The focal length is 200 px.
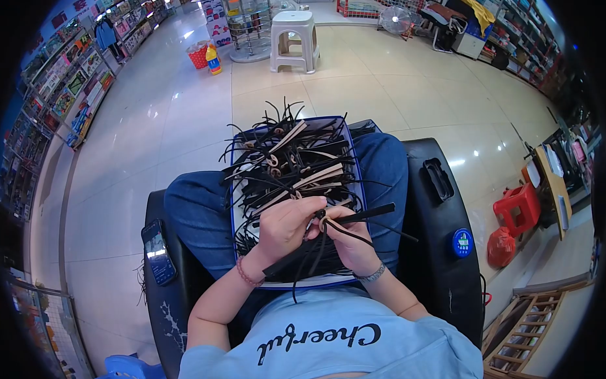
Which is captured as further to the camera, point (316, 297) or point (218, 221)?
point (218, 221)

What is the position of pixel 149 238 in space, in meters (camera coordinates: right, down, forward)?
(-0.390, 0.122, 0.388)

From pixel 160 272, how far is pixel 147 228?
125 mm

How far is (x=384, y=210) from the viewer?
0.866 feet

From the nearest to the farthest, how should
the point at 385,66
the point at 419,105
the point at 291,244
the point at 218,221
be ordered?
the point at 291,244
the point at 218,221
the point at 419,105
the point at 385,66

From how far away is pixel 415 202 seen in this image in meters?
0.439

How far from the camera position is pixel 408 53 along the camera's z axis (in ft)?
4.971

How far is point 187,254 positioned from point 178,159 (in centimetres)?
94.2

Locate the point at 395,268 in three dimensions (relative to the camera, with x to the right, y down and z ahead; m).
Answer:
(0.245, 0.207, 0.463)

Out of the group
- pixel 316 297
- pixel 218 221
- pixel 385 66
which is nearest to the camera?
pixel 316 297

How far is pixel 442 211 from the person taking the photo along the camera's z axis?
0.399 metres

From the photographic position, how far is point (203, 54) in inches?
56.47

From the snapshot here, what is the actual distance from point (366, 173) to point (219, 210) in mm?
320

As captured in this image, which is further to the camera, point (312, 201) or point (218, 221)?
point (218, 221)

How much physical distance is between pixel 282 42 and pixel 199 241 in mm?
1763

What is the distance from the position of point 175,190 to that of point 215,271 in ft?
0.677

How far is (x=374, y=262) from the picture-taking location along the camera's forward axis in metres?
0.292

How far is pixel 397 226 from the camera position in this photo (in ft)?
1.387

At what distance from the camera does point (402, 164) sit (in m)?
0.412

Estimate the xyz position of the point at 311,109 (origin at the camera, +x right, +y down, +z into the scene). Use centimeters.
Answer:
(5.3, -50.8, 121.1)

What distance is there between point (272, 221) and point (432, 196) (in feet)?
1.271

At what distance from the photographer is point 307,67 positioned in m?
1.362

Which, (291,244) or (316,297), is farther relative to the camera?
(316,297)
